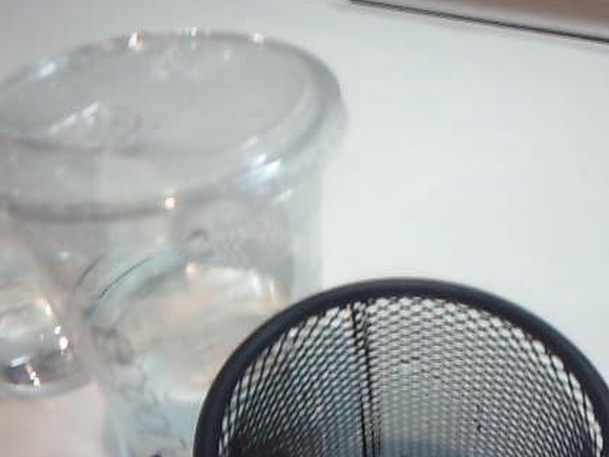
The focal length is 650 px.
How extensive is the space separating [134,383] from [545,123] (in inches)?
13.59

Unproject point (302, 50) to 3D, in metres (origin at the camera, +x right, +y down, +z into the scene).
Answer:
(-0.002, -0.150, 0.547)

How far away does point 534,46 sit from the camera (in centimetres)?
52.9

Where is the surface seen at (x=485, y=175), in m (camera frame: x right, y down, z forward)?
(0.108, -0.031, 0.380)

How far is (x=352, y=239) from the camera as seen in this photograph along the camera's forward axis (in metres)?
0.34

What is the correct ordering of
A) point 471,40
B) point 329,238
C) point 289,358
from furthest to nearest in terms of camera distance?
1. point 471,40
2. point 329,238
3. point 289,358

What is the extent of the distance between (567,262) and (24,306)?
242 mm

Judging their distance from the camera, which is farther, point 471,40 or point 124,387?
point 471,40

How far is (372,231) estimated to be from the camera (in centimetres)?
34.8

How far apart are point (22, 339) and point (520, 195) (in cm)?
26.0

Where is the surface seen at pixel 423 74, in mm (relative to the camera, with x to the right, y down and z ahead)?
(93, -120, 502)

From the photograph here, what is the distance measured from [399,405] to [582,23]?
483 mm

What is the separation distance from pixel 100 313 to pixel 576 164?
1.032ft

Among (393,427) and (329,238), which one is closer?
(393,427)

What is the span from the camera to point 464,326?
0.559 feet

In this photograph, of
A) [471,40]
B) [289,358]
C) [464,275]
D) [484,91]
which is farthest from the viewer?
[471,40]

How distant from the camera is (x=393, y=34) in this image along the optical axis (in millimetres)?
574

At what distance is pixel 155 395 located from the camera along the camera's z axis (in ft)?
0.56

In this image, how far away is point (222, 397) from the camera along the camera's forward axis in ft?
0.47

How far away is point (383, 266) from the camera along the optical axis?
32.3cm

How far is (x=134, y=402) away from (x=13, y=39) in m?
0.56

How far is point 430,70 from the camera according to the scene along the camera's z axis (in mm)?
506

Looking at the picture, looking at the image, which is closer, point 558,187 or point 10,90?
point 10,90
